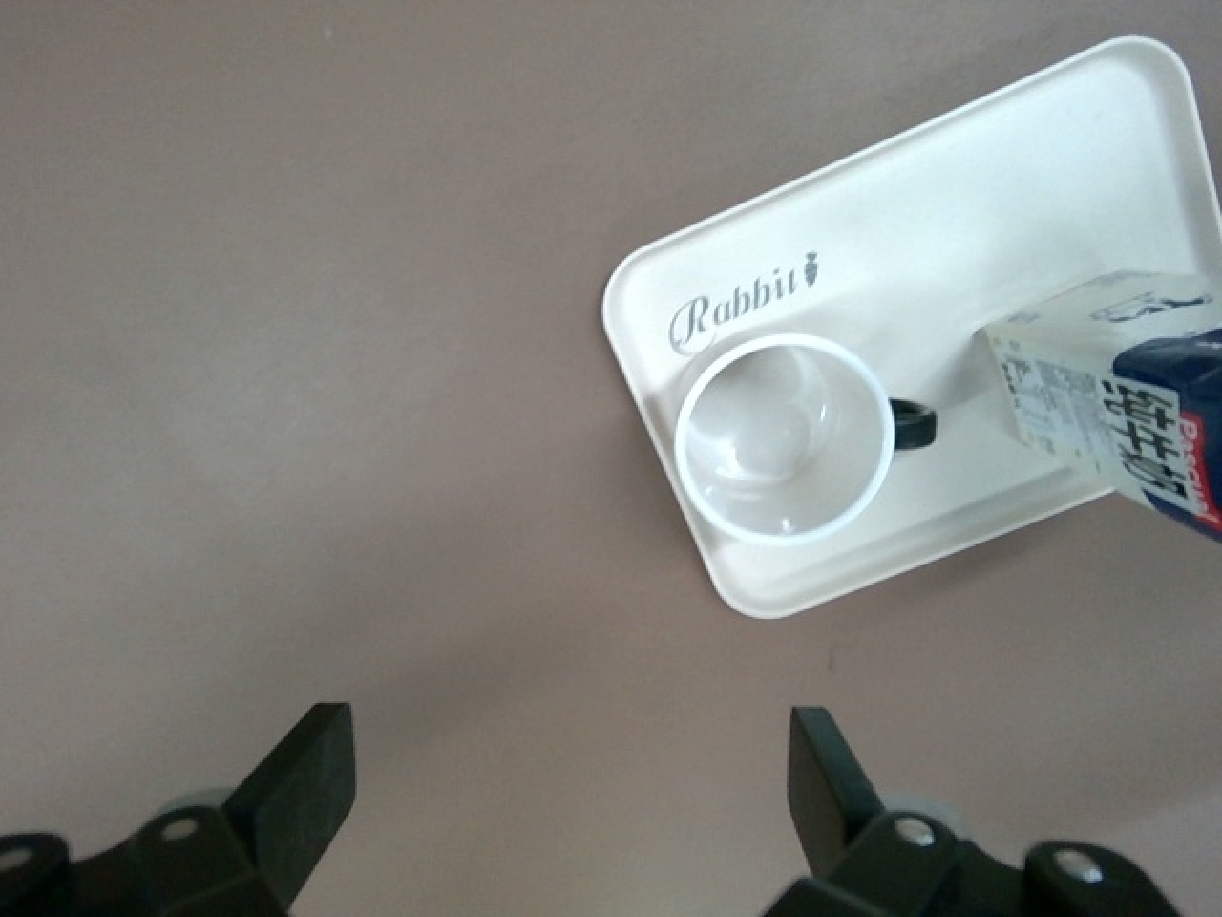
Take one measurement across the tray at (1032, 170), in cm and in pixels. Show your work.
Physical span ≈ 22.2 cm
Edges: (872, 147), (1033, 521)
Span in pixels = √((1033 - 872)² + (521 - 147)²) = 407 px
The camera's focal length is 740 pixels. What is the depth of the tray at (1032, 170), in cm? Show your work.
Distance from the camera = focal length × physical span / span in pixels = 740 × 22.2 / 407 = 40.4 cm
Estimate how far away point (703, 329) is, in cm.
39.8
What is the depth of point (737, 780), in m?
0.466
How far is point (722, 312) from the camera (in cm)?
39.6
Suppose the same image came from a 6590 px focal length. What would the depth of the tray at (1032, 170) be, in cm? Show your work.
Distance from the camera = focal length × physical span / span in pixels = 6590 × 22.2 / 407 = 359.5 cm
